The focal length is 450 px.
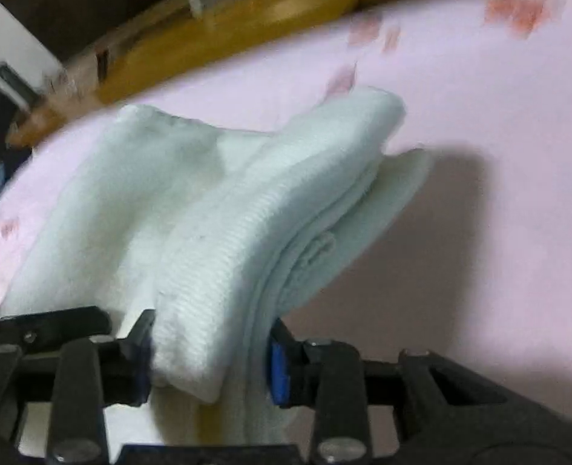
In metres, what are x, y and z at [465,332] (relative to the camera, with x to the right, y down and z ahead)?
(0.083, 0.046, 0.190)

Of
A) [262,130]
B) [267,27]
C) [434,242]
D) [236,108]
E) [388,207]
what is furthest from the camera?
[267,27]

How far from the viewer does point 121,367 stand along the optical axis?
0.093 metres

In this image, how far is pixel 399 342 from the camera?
0.203 m

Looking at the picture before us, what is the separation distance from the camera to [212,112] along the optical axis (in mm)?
417

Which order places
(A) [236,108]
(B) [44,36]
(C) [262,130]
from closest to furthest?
(C) [262,130], (A) [236,108], (B) [44,36]

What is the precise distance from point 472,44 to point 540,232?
6.70 inches

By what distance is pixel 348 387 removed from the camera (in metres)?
0.079

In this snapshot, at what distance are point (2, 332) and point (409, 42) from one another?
0.343 metres

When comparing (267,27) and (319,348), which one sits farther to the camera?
(267,27)

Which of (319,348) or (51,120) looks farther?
(51,120)

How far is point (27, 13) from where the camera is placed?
91.6cm

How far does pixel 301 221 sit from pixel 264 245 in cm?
1.5

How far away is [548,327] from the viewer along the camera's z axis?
0.170 m

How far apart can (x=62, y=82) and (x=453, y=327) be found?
144.7 cm

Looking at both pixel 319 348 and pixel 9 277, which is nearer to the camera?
pixel 319 348

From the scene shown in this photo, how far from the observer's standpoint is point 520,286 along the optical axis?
0.615ft

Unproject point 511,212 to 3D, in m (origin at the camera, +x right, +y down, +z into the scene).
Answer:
(0.118, -0.009, 0.210)

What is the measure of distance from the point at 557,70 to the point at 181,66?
0.728 meters

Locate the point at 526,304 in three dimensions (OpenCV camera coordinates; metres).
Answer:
(0.111, 0.033, 0.181)

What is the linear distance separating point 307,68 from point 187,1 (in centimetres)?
61.5

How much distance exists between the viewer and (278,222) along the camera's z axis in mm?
127

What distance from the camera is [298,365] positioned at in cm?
9.5
